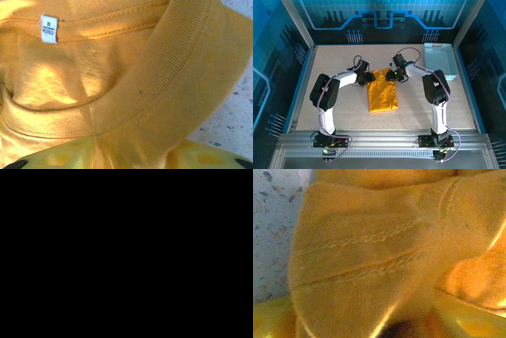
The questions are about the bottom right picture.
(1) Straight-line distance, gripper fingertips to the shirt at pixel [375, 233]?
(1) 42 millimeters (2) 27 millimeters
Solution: 1
